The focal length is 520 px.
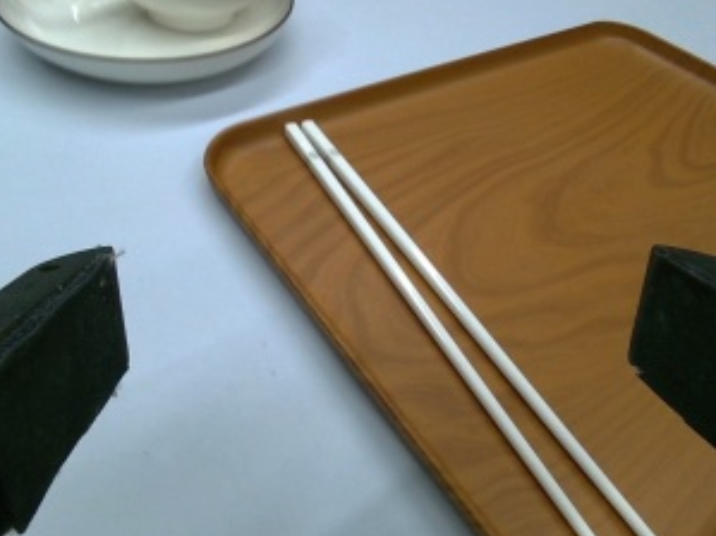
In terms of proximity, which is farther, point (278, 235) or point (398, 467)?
point (278, 235)

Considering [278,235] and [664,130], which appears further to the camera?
[664,130]

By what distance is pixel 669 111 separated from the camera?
0.353 meters

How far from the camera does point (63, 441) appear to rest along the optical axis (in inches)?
2.87

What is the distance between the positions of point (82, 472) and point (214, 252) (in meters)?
0.102

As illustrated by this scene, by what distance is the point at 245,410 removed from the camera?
0.185 m

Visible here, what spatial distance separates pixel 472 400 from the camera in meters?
0.196

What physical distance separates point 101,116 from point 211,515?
0.733 feet

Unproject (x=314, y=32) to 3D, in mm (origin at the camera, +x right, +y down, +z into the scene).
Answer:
(-31, -168, 365)

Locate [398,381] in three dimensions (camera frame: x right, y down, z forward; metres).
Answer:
(0.015, 0.043, 0.197)

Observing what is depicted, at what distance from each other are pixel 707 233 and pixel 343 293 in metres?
0.200

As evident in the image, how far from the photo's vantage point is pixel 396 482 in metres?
0.176

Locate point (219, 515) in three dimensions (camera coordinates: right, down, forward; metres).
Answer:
(-0.044, 0.078, 0.161)

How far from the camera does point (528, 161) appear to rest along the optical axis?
29.7 cm

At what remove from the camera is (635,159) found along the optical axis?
0.311 metres

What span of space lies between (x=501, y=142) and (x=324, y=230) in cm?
13.0

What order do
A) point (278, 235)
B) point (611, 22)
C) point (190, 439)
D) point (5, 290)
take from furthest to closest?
1. point (611, 22)
2. point (278, 235)
3. point (190, 439)
4. point (5, 290)

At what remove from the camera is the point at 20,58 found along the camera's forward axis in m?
0.306

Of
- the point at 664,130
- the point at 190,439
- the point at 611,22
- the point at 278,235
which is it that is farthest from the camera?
the point at 611,22

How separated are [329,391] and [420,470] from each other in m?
0.042

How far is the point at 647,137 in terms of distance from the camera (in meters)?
0.327

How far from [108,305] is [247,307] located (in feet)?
0.422

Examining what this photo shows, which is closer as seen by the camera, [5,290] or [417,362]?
[5,290]
